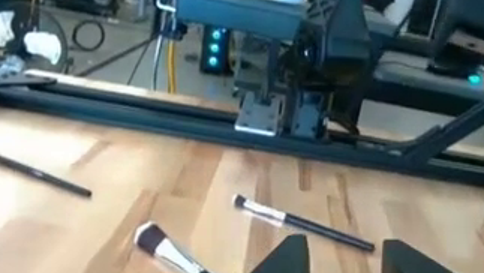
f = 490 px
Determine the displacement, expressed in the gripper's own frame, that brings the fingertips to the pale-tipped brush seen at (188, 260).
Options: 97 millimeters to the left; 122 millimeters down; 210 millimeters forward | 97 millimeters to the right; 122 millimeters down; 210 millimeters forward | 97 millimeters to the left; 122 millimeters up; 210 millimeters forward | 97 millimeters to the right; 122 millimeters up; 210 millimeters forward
97 millimeters to the left; 122 millimeters down; 210 millimeters forward
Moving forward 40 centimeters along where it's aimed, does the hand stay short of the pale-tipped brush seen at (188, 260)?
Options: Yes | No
No
